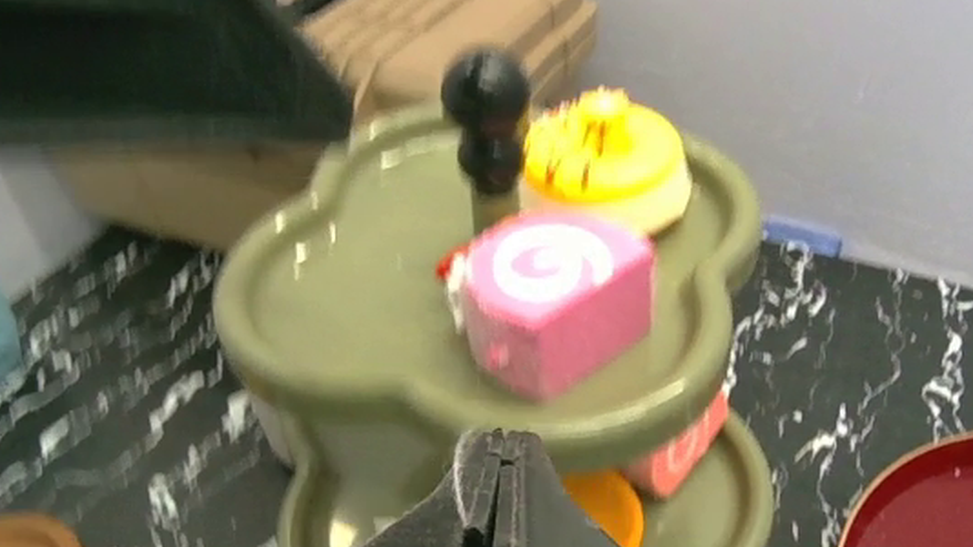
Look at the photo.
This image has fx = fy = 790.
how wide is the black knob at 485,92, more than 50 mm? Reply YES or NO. NO
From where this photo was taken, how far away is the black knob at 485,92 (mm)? 244 mm
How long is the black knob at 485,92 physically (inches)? 1.8 in
